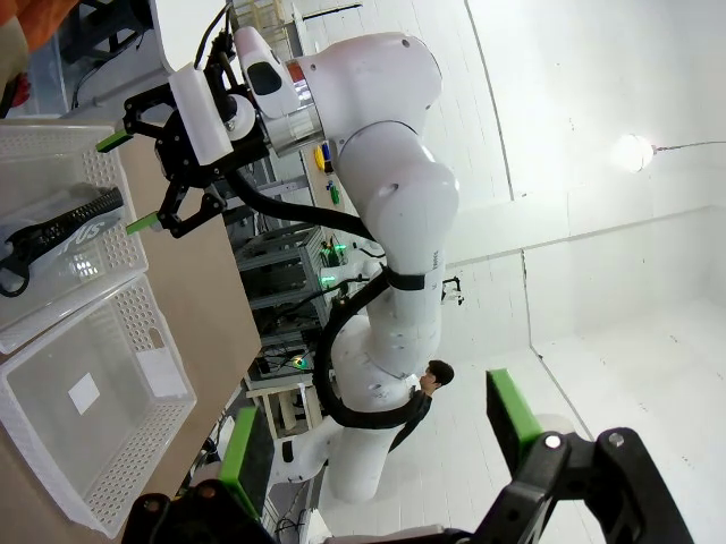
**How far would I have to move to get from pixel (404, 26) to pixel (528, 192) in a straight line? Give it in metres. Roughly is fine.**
about 1.97 metres

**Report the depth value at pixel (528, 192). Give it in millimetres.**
about 3712 millimetres

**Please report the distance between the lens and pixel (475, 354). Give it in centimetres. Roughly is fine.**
about 430 centimetres

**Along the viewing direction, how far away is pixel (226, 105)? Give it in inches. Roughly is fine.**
about 11 inches

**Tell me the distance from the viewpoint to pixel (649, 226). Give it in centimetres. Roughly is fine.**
about 366 centimetres

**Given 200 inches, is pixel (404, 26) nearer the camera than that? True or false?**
true

